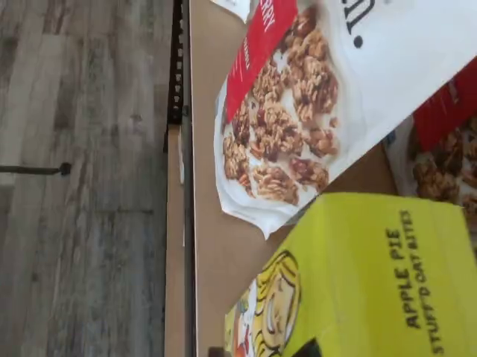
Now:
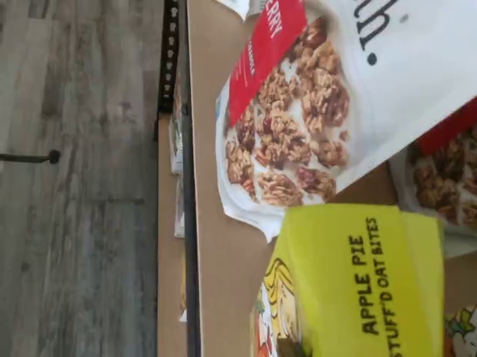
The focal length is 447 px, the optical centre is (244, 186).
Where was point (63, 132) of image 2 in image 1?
[75, 144]
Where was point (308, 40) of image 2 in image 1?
[299, 29]
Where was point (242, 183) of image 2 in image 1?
[238, 178]
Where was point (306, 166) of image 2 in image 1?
[299, 156]
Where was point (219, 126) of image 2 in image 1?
[217, 123]
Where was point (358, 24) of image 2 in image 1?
[345, 9]
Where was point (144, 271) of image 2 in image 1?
[153, 281]
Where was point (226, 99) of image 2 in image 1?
[224, 96]
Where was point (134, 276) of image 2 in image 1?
[143, 286]
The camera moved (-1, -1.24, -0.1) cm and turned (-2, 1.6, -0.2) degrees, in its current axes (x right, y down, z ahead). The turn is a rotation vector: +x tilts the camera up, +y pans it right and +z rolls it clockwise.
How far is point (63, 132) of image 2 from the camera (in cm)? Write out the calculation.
Same point in image 1: (75, 144)
Lens distortion: small
With the camera's turn undone = (75, 144) rotated by (2, -1.6, 0.2) degrees = (60, 127)
Shift in y = 127 − 132 = -5 px, too small to triangulate
Depth by eye ≈ 111.5 cm
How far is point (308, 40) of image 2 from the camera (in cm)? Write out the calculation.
Same point in image 1: (299, 29)
Lens distortion: small
With the camera's turn undone = (299, 29) rotated by (2, -1.6, 0.2) degrees = (288, 12)
Shift in y = 12 − 40 = -28 px
Pixels from centre = 12 − 186 = -174 px
Depth = (focal length × move down − pixels from centre × move ahead) / shift = (447 × (-1.24) − (-174) × (-0.1)) / (-28) = (-554.28 − 17.4) / (-28) = -571.68 / (-28) = 20.4 cm
